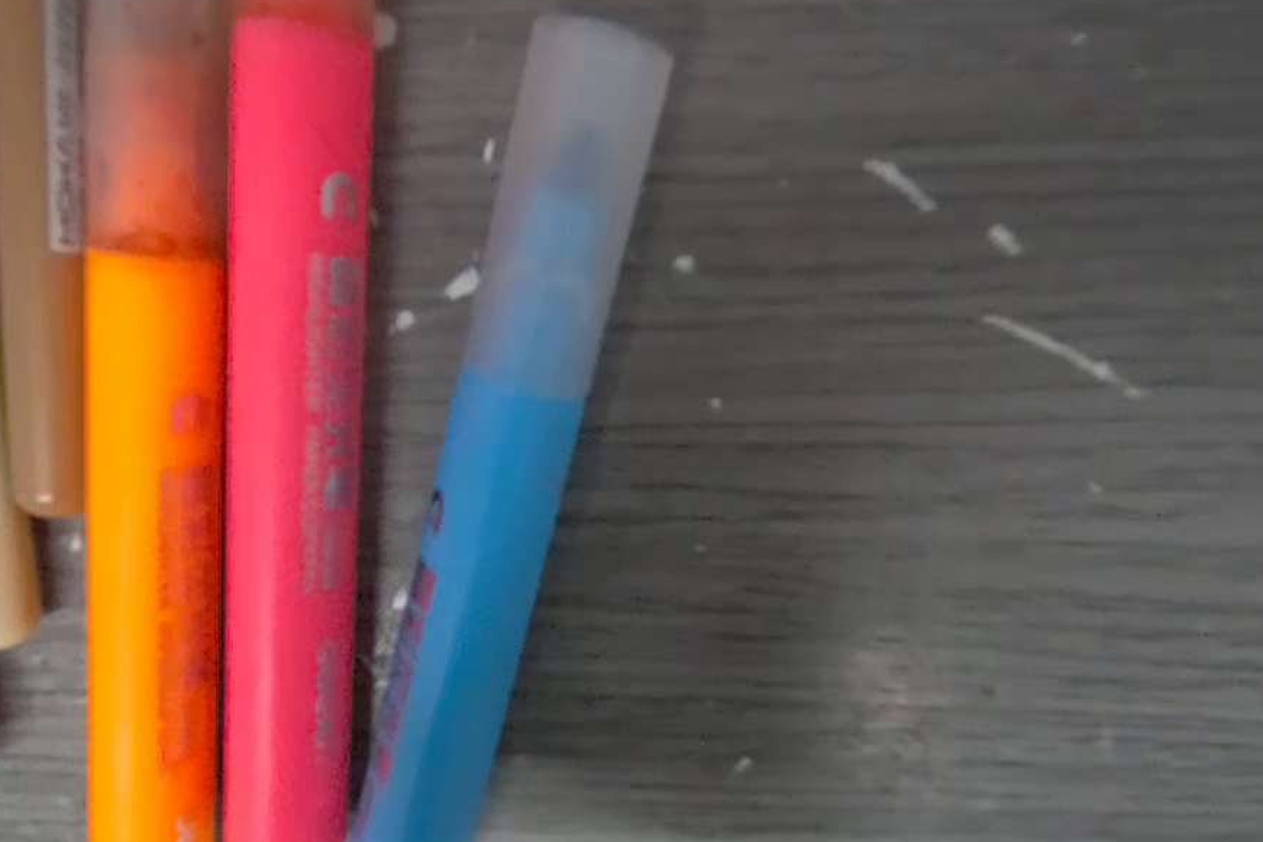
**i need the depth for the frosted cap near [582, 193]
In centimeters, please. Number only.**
10.3

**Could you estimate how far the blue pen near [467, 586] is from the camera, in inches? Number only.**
4.4

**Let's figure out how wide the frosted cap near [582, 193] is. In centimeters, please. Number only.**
1.5

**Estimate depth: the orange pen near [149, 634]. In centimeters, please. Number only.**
11.3

